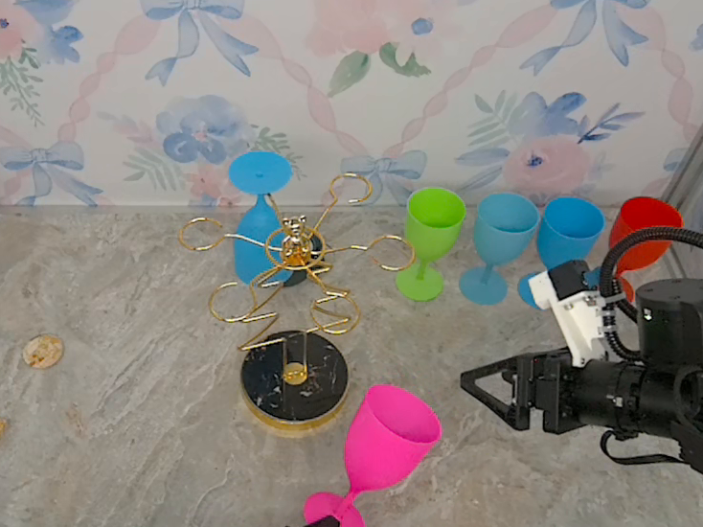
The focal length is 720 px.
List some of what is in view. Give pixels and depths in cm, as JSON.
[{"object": "green wine glass", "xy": [435, 218], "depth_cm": 100.6}, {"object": "gold wire glass rack", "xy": [286, 314], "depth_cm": 109.9}, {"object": "round cracker piece", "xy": [41, 352], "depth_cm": 104.5}]
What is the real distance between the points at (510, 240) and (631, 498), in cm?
37.3
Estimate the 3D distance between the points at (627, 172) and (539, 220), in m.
0.33
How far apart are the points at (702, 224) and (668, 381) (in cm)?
75.3
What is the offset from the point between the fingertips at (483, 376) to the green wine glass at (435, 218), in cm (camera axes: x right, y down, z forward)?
1.6, -18.3, 30.3
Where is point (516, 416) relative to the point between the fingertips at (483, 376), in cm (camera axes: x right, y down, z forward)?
0.4, 2.3, -9.0
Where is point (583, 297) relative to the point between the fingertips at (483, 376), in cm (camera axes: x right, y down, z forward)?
6.5, -7.9, -8.2
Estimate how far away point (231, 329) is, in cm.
108.0
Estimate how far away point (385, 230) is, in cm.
121.4
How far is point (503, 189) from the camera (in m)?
1.24
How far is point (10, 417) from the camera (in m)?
0.98
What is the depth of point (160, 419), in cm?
98.7
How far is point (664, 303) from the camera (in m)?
0.53
